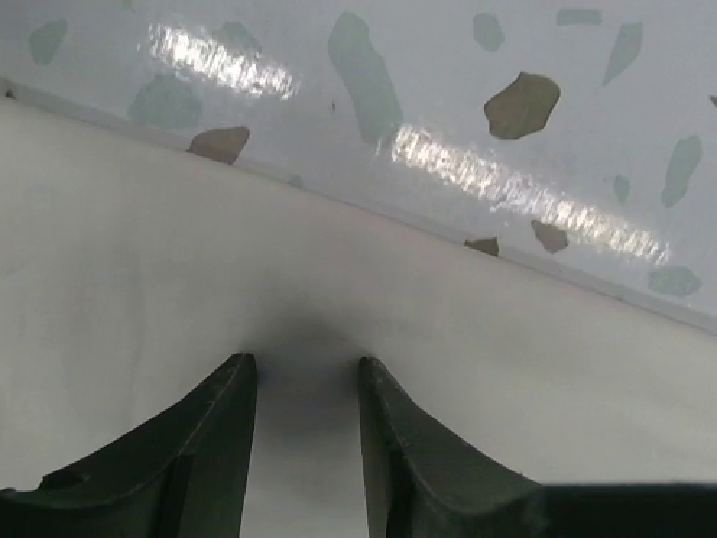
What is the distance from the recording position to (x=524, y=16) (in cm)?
13.5

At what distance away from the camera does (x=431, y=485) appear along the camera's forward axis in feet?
0.23

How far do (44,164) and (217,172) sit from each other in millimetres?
44

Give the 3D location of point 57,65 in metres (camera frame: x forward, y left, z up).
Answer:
(0.133, 0.073, 0.049)

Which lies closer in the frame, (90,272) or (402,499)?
(402,499)

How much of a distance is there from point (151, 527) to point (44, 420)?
0.11 meters

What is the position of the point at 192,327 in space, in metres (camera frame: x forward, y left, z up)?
(0.147, 0.044, -0.016)

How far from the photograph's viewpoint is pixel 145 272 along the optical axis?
5.66 inches

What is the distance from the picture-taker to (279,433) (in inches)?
6.06

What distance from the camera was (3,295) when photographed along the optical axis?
0.472ft

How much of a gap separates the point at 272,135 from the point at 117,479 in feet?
0.30

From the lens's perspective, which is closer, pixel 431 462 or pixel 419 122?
pixel 431 462

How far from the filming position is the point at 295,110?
0.14 m

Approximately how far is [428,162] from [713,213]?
0.243 ft

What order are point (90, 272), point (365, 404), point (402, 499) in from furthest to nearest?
point (90, 272) > point (365, 404) > point (402, 499)

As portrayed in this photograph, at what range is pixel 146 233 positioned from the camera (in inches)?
5.58

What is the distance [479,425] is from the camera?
0.510ft

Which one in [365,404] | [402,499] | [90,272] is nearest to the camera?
[402,499]

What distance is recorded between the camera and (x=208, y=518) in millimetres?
90

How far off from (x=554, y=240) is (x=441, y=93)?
0.154 ft

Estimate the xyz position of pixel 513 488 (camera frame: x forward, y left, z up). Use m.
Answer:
(0.070, -0.019, -0.027)

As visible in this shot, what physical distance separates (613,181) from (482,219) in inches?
1.34

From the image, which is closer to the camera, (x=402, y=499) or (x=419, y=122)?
(x=402, y=499)
